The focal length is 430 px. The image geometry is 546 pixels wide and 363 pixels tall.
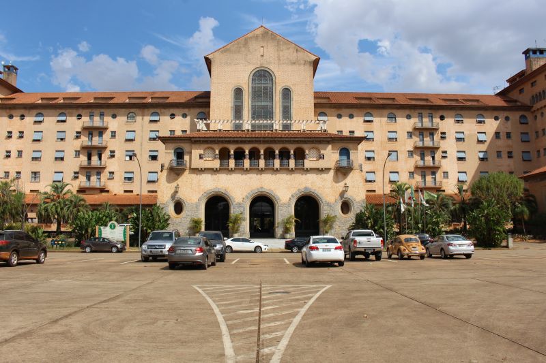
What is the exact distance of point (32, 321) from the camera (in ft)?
24.6

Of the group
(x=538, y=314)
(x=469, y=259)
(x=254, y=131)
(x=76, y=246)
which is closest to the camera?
(x=538, y=314)

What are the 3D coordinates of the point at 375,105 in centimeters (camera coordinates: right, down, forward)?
(1582, -1185, 6644)

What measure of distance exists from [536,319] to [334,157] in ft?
141

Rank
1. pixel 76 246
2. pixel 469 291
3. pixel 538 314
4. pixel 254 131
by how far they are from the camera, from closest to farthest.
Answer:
pixel 538 314
pixel 469 291
pixel 76 246
pixel 254 131

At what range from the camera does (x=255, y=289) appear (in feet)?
39.6

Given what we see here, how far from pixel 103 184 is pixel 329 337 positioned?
210ft

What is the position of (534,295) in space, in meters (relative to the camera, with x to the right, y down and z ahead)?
(6.34, 2.78, 10.38)

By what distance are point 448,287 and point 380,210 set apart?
111 feet

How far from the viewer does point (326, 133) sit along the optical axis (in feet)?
167

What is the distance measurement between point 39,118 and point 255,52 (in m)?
36.1

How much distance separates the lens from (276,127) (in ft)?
186

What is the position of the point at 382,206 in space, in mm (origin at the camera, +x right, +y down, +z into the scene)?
(13541, 3122, 52969)

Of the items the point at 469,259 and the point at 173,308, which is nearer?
the point at 173,308

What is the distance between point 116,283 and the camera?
13.6 metres

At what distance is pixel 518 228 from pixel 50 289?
59369 millimetres

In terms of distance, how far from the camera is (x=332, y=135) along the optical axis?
166ft

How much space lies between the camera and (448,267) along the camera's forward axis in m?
19.1

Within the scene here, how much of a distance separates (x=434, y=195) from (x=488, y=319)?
46.1 m

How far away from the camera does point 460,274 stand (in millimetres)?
15781

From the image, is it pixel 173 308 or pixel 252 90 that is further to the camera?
pixel 252 90

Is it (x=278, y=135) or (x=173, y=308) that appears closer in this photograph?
(x=173, y=308)

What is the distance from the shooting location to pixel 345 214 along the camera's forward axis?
49.4m
